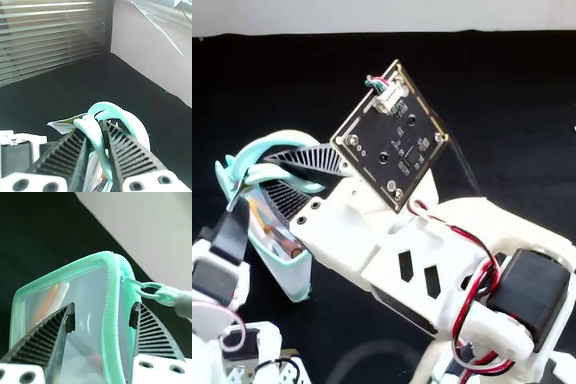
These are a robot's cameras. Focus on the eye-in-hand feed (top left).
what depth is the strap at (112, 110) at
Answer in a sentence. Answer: I'd say 13.2 cm.
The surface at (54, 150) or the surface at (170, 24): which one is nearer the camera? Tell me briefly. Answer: The surface at (54, 150), it seems.
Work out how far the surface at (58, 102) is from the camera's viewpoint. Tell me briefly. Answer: Roughly 60.1 cm from the viewpoint.
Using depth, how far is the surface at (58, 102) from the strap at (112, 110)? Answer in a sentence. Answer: My estimate is 48.8 cm.
